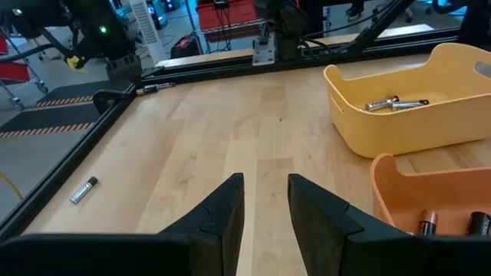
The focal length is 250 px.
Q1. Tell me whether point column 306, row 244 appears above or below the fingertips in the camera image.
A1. Below

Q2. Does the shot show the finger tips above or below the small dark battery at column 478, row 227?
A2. Above

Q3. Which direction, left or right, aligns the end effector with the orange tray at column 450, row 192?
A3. Right

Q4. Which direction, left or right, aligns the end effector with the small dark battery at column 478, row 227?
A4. Right

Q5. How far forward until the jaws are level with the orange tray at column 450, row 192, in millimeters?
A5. Around 104mm

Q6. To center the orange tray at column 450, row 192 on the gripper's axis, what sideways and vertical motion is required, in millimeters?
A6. Right by 179mm / down by 68mm

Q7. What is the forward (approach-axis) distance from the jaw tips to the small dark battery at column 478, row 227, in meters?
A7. Around 0.079m

